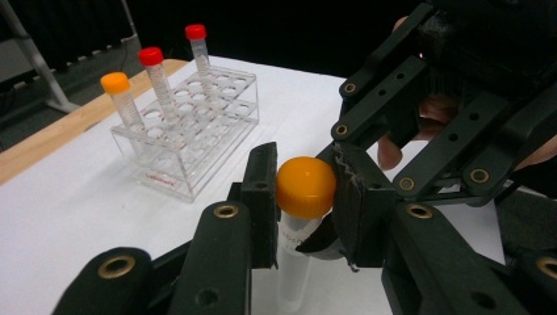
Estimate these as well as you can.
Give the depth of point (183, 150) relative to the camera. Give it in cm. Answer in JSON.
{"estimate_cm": 25.8}
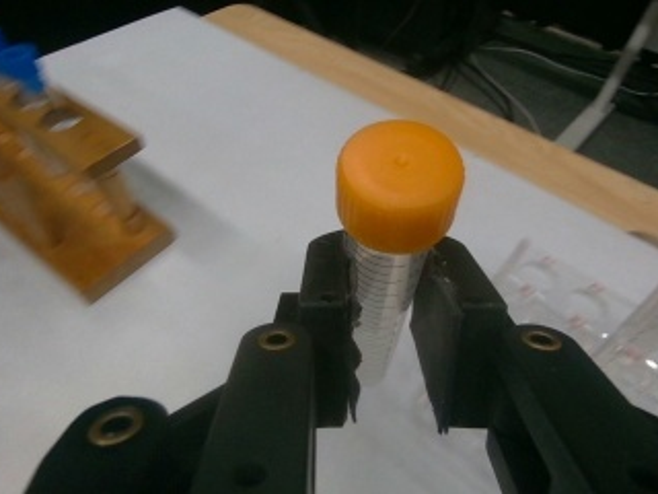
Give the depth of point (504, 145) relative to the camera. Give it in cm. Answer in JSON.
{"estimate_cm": 42.1}
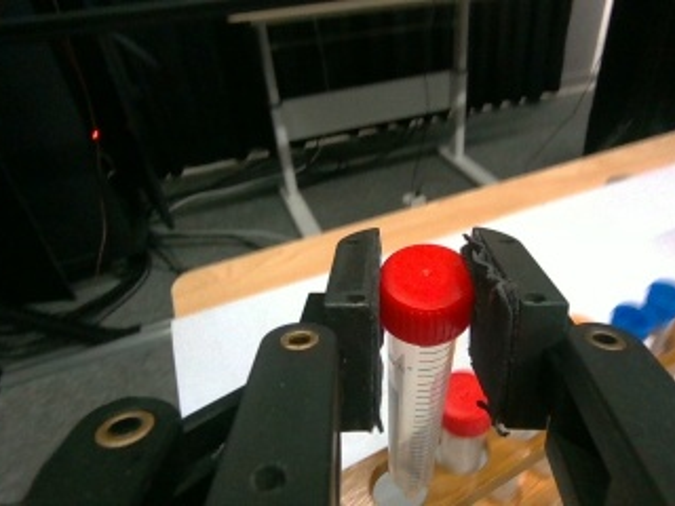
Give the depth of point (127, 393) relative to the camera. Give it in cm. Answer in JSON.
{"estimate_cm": 118.7}
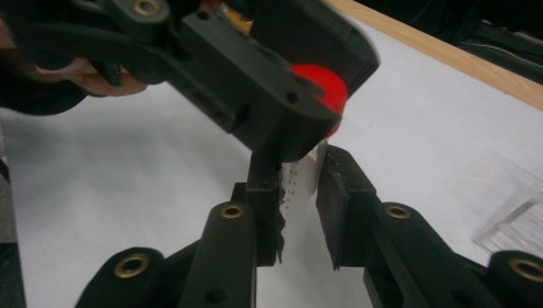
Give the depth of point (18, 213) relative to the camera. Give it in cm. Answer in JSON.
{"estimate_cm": 22.8}
